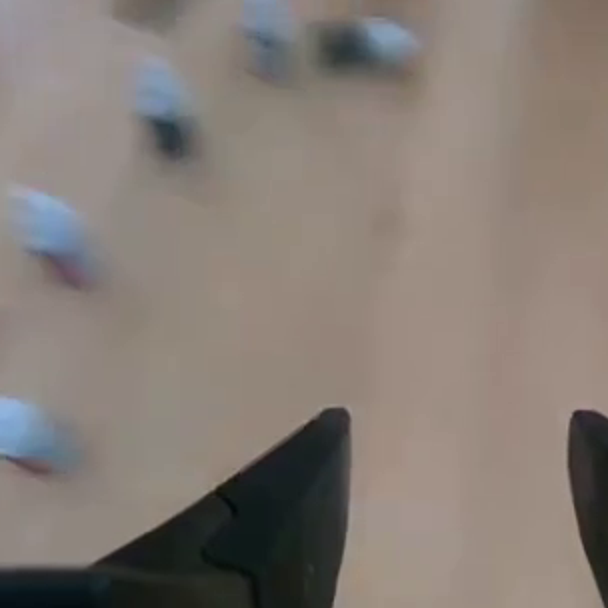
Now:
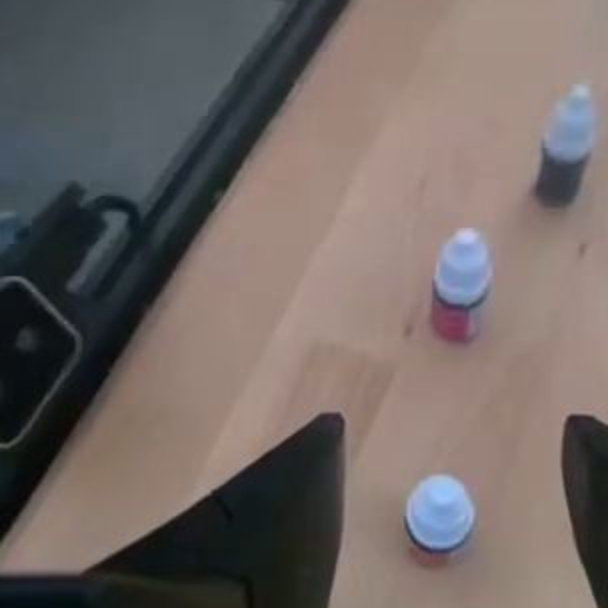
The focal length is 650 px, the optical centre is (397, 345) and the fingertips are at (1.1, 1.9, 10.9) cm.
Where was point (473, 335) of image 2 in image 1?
[91, 280]
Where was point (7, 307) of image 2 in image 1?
out of view
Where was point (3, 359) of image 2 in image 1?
out of view
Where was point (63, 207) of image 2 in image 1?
out of view
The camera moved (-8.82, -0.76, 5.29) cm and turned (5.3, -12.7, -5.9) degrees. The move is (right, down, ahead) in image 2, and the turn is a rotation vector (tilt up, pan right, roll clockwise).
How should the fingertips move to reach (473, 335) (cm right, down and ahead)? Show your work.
Match in image 1: (91, 280)
Lens distortion: small
Without the rotation = (91, 280) rotated by (-5.3, 12.7, 5.9) degrees = (258, 321)
Shift in x = 258 - 473 = -215 px
Pixels from centre = 258 - 397 = -139 px
Depth = (focal length * move right - pixels from centre * move ahead) / shift = (650 * (-8.82) - (-139) * 5.29) / (-215) = (-5733 - (-735.31)) / (-215) = -4997.69 / (-215) = 23.2 cm
Right of the camera = (x - centre x) * depth / focal length = (473 - 397) * 23.2 / 650 = 2.7 cm
Down from the camera = (y - centre y) * depth / focal length = (335 - 345) * 23.2 / 650 = -0.4 cm
From the fingertips = (right, down, depth) - fingertips = (2.7, -0.4, 23.2) - (1.1, 1.9, 10.9) = (1.6, -2.3, 12.3) cm
Would the fingertips close on that exact spot? no
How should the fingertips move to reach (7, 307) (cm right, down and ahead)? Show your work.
Match in image 1: out of view, so can't triangulate
Estimated depth ≈ 18.8 cm
Right of the camera = (x - centre x) * depth / focal length = (7 - 397) * 18.8 / 650 = -11.3 cm
Down from the camera = (y - centre y) * depth / focal length = (307 - 345) * 18.8 / 650 = -1.1 cm
From the fingertips = (right, down, depth) - fingertips = (-11.3, -1.1, 18.8) - (1.1, 1.9, 10.9) = (-12.4, -3.0, 7.9) cm
Would the fingertips close on that exact spot? no
